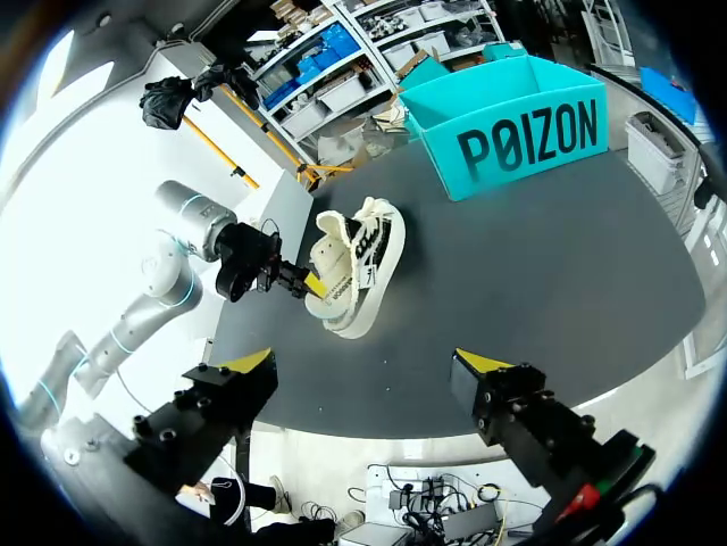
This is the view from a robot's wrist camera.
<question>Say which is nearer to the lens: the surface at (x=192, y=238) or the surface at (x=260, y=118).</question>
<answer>The surface at (x=192, y=238).</answer>
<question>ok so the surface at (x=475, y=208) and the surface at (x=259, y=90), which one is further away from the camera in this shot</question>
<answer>The surface at (x=259, y=90).</answer>
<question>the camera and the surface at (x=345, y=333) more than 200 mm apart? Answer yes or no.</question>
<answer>Yes.</answer>
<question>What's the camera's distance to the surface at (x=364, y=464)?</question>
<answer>849 mm.</answer>
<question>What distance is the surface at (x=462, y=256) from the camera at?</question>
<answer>345 mm.</answer>
